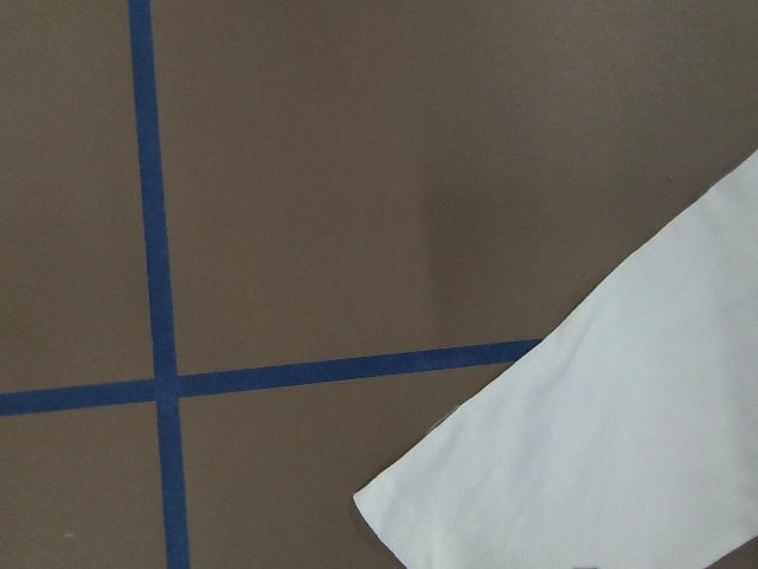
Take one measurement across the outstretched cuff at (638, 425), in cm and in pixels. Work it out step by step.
Physical size ≈ 14.7 cm
Edges: (555, 329), (741, 544)
Size in pixels = sqrt((741 - 555)^2 + (544 - 329)^2) = 284 px
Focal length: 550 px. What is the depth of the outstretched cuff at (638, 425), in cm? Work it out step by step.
Depth = focal length * physical size / size in pixels = 550 * 14.7 / 284 = 28.5 cm
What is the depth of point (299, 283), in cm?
25.7
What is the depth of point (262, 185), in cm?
25.7
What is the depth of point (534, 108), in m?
0.28
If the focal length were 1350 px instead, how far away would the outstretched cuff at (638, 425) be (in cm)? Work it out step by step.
Depth = focal length * physical size / size in pixels = 1350 * 14.7 / 284 = 69.9 cm
